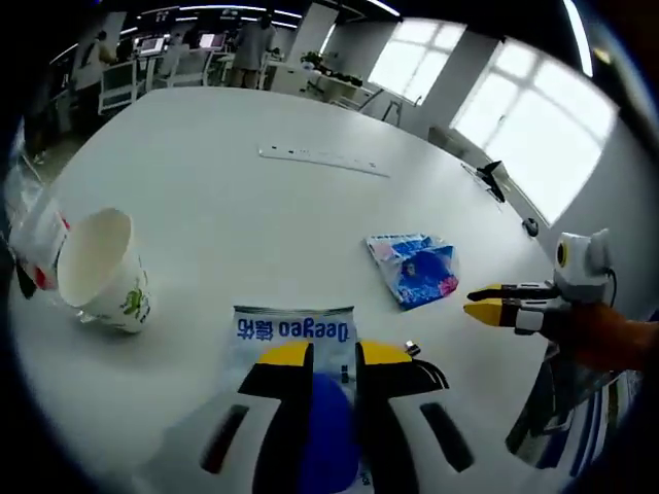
<question>Tell me which of the point at column 388, row 279 and the Deegeo pouch at pixel column 292, row 330 is more distant from the lens.</question>
<answer>The point at column 388, row 279</answer>
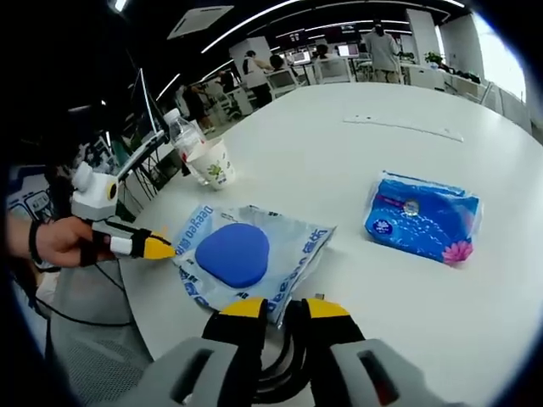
<question>Tell me which of the point at column 140, row 206 and the thin white strip at pixel column 403, row 128 is more distant from the lens.</question>
<answer>The point at column 140, row 206</answer>
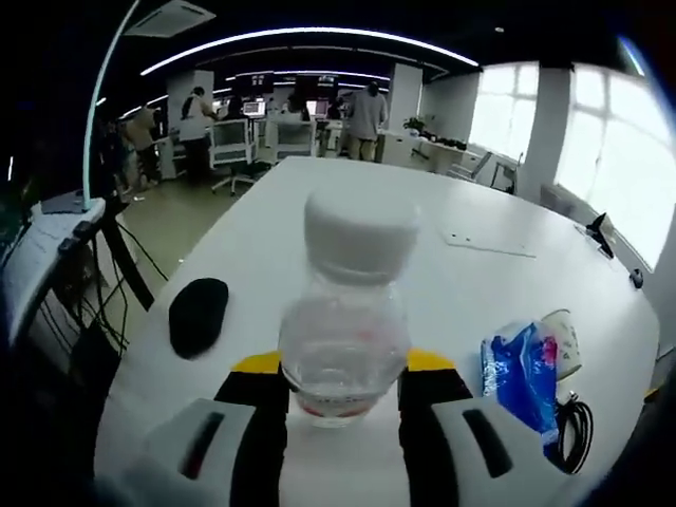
<question>Tell me which of the flat white strip at pixel column 488, row 243 and the point at column 175, row 162 is more distant from the lens.</question>
<answer>The point at column 175, row 162</answer>
